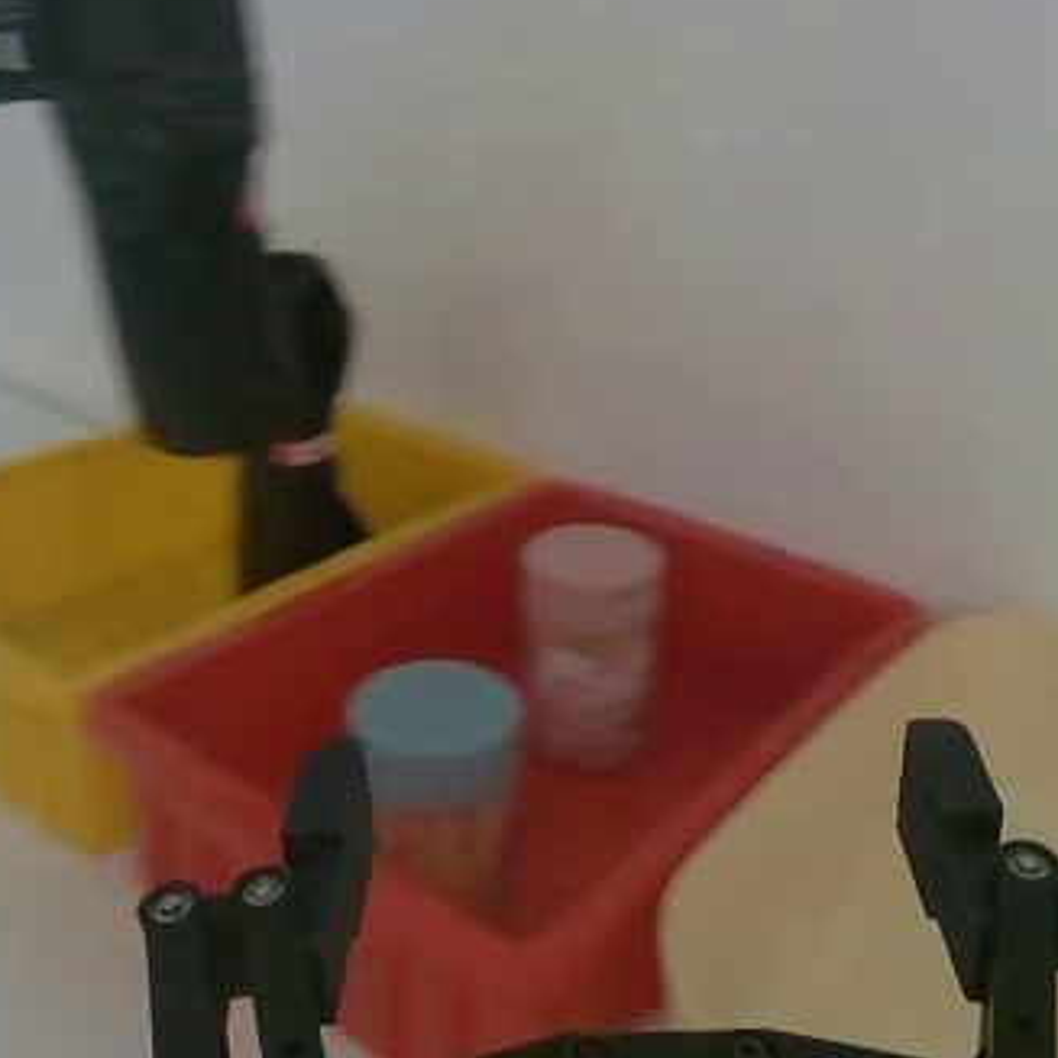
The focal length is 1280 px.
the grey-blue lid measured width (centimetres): 4.6
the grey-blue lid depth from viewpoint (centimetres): 35.6
